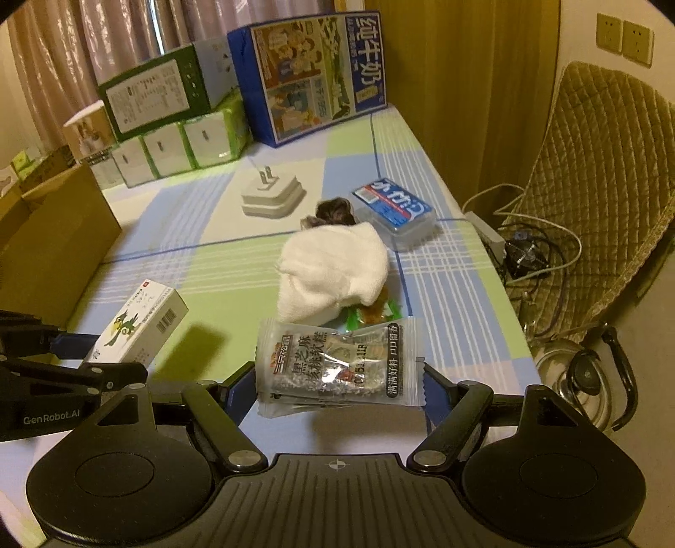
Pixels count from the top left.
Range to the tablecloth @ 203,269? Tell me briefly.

Its depth is about 12.6 in.

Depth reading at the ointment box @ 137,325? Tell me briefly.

7.5 in or so.

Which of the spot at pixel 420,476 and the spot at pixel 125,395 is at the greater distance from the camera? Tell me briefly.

Probably the spot at pixel 125,395.

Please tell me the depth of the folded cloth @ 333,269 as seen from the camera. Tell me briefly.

Roughly 9.3 in.

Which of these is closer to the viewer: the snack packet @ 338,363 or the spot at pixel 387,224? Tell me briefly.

The snack packet @ 338,363 is in front.

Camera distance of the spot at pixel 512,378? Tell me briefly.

8.0 in, roughly.

